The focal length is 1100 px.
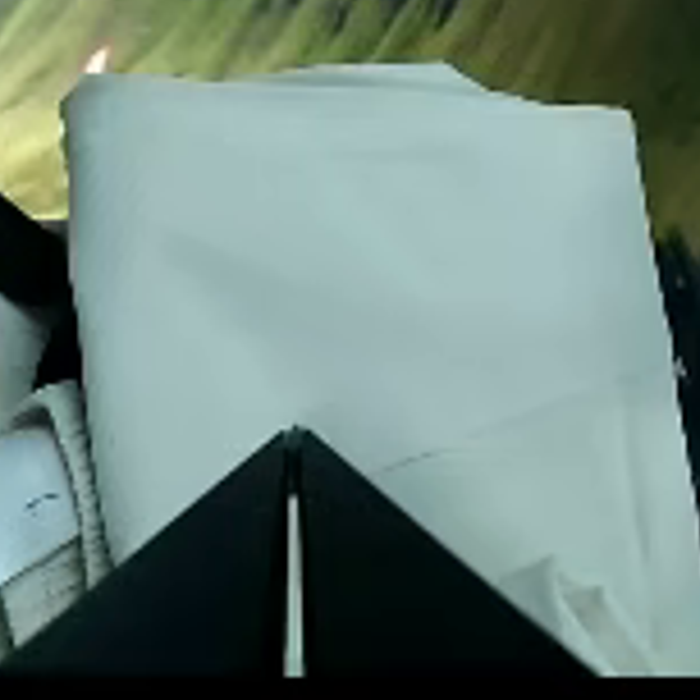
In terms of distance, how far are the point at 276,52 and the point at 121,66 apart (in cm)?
5.8

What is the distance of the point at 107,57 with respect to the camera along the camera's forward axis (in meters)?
0.360

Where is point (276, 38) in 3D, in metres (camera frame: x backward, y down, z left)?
(-0.388, -0.111, 0.026)

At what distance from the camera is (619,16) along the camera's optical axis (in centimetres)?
45.9

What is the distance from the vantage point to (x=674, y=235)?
0.476 metres

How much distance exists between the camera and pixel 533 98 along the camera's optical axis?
0.439 m

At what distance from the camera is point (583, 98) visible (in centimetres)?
45.0

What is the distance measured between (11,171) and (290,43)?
111mm

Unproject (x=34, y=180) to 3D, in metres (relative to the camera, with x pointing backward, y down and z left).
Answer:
(-0.349, -0.055, 0.102)

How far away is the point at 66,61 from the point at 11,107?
0.96 inches

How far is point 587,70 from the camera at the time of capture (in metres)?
0.452

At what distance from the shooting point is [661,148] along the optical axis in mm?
471

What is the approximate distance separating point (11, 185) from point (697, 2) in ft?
1.004

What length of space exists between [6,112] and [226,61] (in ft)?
0.260

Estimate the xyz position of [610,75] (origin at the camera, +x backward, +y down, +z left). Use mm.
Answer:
(-457, -113, -107)

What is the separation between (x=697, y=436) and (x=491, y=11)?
200 mm

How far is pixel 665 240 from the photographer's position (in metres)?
0.474

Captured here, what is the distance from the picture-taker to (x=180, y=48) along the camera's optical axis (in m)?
0.372
